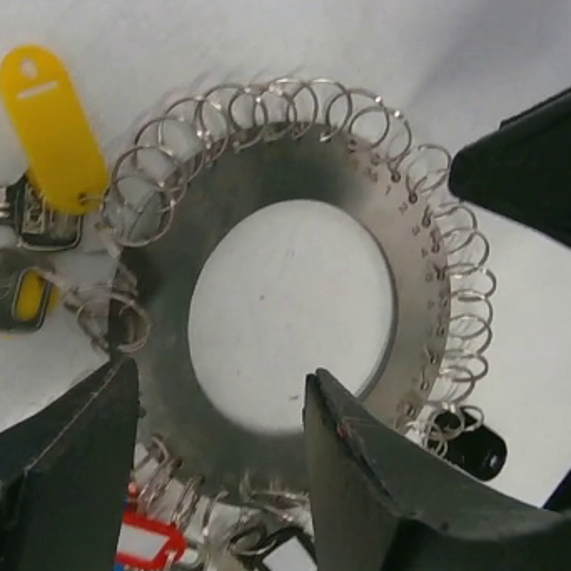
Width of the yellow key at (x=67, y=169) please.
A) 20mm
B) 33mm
A) 20mm
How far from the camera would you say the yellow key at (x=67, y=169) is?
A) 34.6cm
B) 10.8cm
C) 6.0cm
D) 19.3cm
D) 19.3cm
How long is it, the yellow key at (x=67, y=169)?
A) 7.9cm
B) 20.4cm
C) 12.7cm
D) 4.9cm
D) 4.9cm
